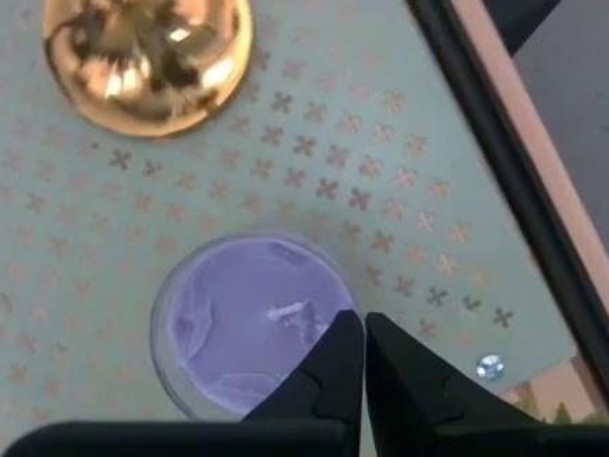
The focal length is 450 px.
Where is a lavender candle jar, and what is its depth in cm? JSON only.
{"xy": [252, 298], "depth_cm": 12.6}
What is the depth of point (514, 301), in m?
0.137
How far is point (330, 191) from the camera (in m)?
0.137
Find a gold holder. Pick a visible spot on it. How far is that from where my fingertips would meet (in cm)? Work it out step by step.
Where the fingertips would meet: at (362, 329), depth: about 10.9 cm
Gold holder: at (147, 56), depth: about 12.9 cm
Forward = object depth - fingertip depth = 12.9 - 10.9 = 2.0 cm
Right of the fingertips: about -6.0 cm
Down from the fingertips: about -7.5 cm
Total distance = sqrt(forward^2 + right^2 + down^2) = sqrt(2.0^2 + (-6.0)^2 + (-7.5)^2) = 9.8 cm
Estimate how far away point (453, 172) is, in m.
0.137
